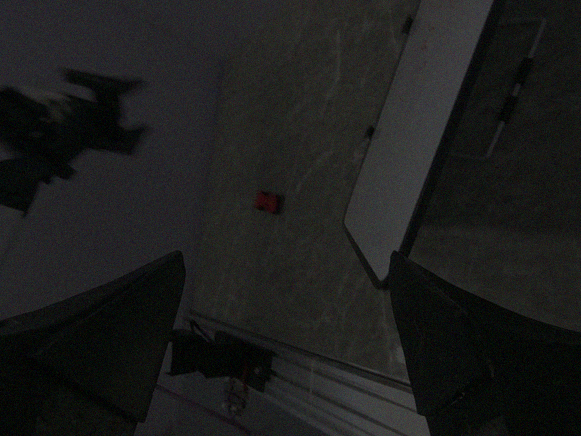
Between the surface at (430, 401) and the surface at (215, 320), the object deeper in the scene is the surface at (215, 320).
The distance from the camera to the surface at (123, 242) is 0.836 metres.
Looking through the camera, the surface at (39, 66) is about 0.767 metres away.
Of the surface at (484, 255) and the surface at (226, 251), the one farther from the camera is the surface at (226, 251).
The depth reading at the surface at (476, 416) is 0.076 metres.
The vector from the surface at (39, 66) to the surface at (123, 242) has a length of 0.421 metres.
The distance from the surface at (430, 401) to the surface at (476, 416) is 0.027 metres.
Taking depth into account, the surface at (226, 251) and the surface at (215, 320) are 0.154 metres apart.
